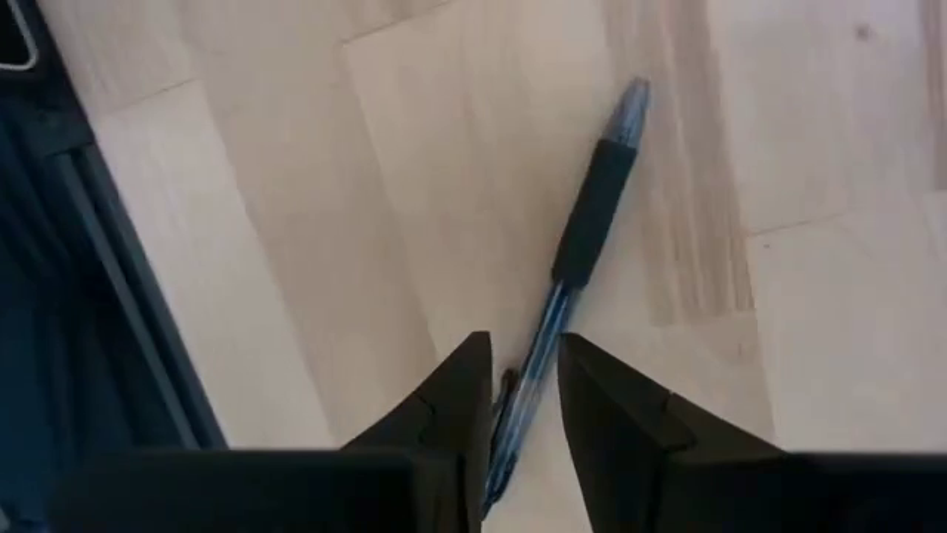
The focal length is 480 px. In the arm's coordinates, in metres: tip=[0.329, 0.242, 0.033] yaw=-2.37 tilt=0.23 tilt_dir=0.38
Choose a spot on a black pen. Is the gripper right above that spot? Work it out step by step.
Black pen: at (583, 236)
Where the gripper would land: (538, 295)
Offset right in the picture: about 0.013 m
Offset up in the picture: about 0.019 m
Picture right, in the arm's axes = (cos(yaw), sin(yaw)) = (cos(-2.37), sin(-2.37)) = (-0.717, -0.697)
Picture up, in the arm's axes = (-sin(yaw), cos(yaw)) = (0.697, -0.717)
Move = offset right * picture right + offset up * picture up = 0.013 * (-0.717, -0.697) + 0.019 * (0.697, -0.717) = (0.004, -0.023) m
New position = tip + move = (0.329, 0.242) + (0.004, -0.023) = (0.333, 0.219) m
Distance to move = sqrt(0.004^2 + (-0.023)^2) = 0.023 m
Lined up (within 0.02 m)? 0.023 >= 0.02, so no
